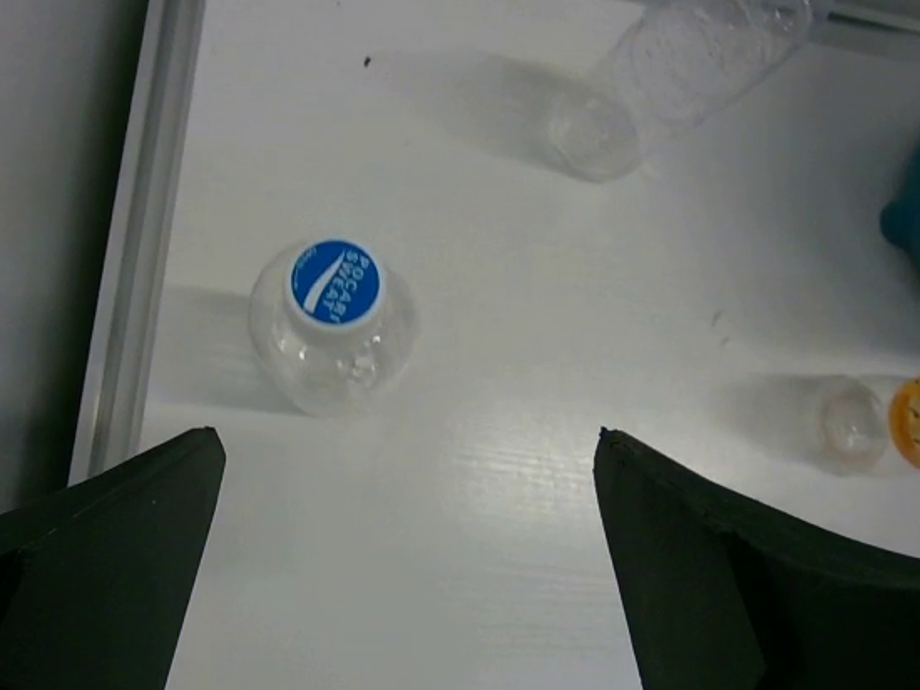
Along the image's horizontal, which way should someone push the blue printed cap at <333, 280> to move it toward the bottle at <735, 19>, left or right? right
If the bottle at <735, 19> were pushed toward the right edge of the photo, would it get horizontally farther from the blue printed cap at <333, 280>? yes
